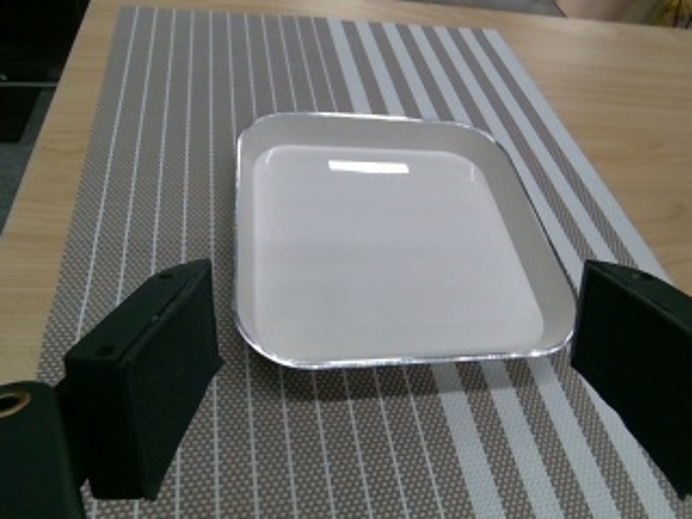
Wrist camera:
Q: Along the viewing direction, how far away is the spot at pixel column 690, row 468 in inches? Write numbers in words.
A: three inches
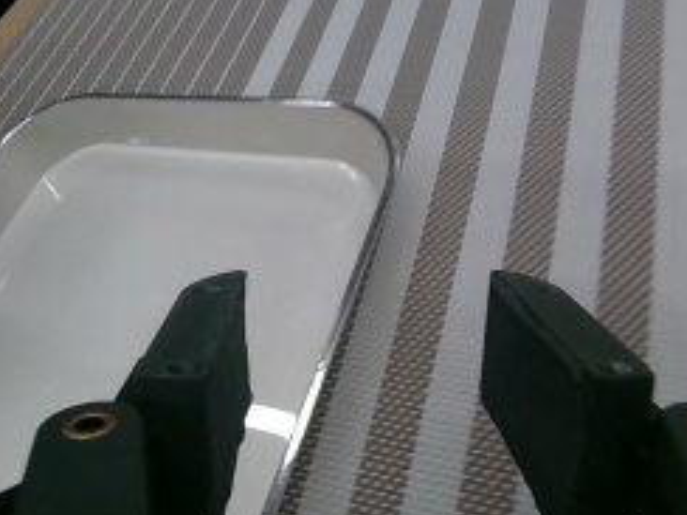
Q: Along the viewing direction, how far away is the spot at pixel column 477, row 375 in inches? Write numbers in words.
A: six inches
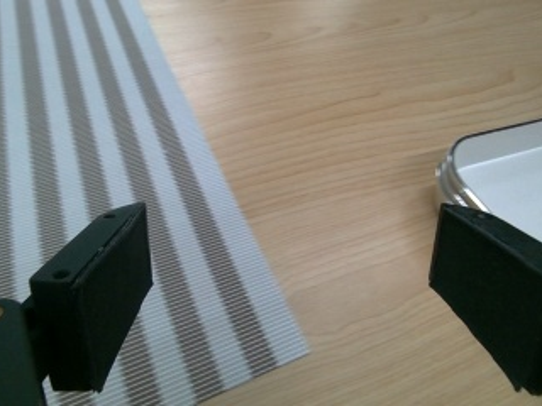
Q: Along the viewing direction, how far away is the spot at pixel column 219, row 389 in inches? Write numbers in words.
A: five inches
